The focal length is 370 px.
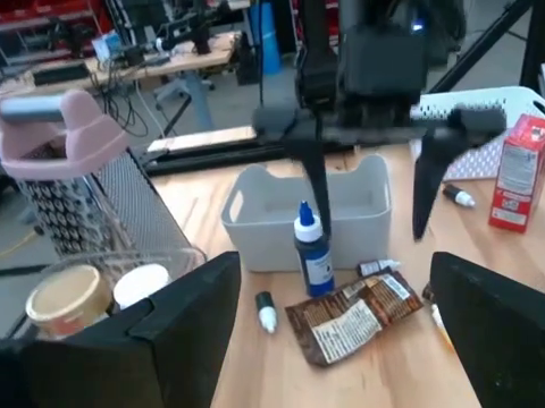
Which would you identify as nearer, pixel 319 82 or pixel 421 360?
pixel 421 360

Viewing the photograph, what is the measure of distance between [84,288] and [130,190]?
0.375ft

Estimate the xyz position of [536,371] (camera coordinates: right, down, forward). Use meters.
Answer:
(0.047, 0.030, 0.061)

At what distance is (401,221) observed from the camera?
47.8 cm

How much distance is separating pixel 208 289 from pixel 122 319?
0.061 feet

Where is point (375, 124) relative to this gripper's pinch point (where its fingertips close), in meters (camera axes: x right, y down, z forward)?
(0.055, -0.078, 0.155)

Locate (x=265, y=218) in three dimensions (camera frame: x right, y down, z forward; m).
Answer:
(-0.009, 0.020, 0.532)

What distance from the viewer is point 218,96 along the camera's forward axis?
143.91 inches

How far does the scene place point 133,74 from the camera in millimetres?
1902

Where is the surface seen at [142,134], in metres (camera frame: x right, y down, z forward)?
(-1.029, -0.558, 3.041)

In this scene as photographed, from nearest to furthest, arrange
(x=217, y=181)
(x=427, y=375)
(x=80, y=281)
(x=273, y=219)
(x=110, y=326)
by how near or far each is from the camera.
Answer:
(x=110, y=326) < (x=427, y=375) < (x=80, y=281) < (x=273, y=219) < (x=217, y=181)

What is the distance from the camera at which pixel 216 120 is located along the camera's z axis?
311.9cm

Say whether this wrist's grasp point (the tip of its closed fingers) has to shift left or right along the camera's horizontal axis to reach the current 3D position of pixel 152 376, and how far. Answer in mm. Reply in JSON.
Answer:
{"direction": "left", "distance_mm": 39}

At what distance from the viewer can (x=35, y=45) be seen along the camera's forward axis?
403.9 cm

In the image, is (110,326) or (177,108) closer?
(110,326)

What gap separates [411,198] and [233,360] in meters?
0.325

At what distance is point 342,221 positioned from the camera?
1.241 ft

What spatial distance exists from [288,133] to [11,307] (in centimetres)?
203.2

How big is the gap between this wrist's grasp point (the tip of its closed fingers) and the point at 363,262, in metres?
0.319

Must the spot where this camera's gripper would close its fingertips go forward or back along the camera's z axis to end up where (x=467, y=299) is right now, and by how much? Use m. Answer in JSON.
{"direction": "back", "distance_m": 0.026}

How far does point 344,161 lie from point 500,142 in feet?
0.805

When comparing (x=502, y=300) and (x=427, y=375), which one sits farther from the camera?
(x=427, y=375)

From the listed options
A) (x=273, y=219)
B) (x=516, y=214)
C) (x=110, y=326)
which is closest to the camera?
(x=110, y=326)

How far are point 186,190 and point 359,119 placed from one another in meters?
0.449

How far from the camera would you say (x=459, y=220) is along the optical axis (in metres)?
0.453

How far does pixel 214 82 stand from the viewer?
4050 mm

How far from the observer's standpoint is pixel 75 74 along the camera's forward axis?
1.913 m
